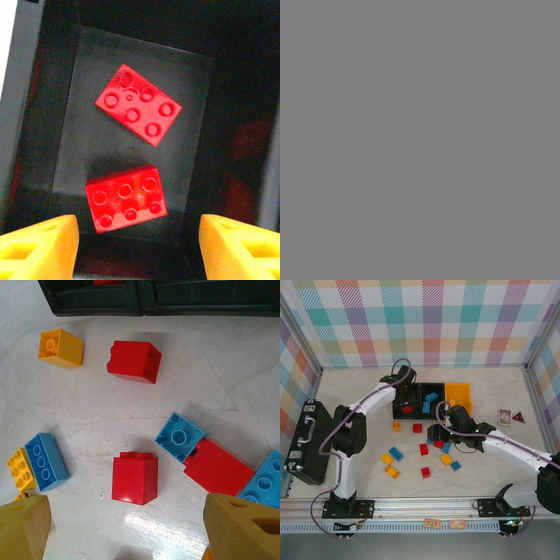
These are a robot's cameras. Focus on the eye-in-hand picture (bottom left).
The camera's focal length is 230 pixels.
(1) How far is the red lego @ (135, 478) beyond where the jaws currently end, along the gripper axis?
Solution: 8.8 centimeters
